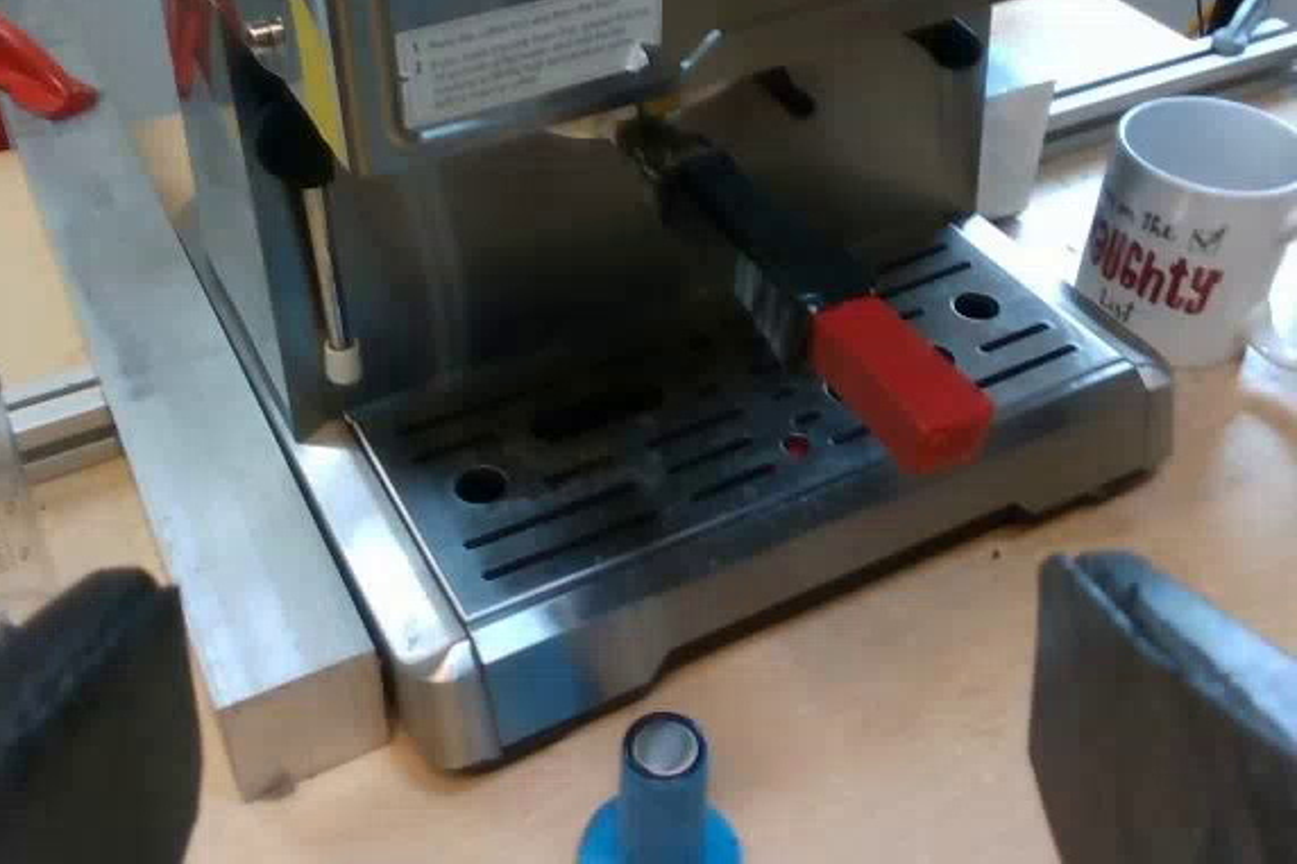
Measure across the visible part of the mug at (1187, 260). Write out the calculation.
Real span ≈ 11.9 cm
Endpoints: (1187, 98), (1187, 366)
Span in pixels = 366 − 98 = 268 px
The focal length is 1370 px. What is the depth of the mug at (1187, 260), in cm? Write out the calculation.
Depth = focal length × real span ÷ span in pixels = 1370 × 11.9 ÷ 268 = 60.8 cm
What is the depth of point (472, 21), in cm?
31.4
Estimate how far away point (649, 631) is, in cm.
45.2
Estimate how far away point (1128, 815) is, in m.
0.102
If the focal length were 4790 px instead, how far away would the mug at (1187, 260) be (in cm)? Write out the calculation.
Depth = focal length × real span ÷ span in pixels = 4790 × 11.9 ÷ 268 = 212.7 cm
